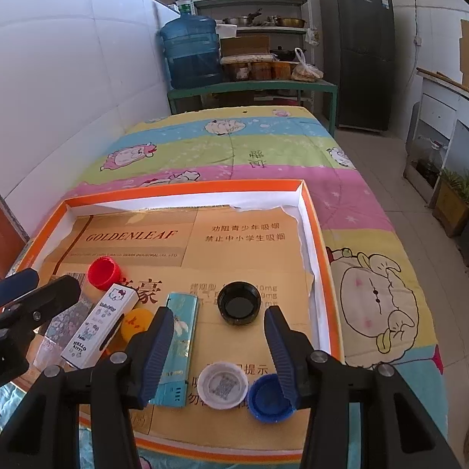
Query: Of the blue cap located at <269, 401> or the yellow ball, which would a right-moving sweep hit last?
Result: the blue cap
Query: Is it wrong to say the yellow ball isn't to the left of the black cap located at <238, 302>?
Result: yes
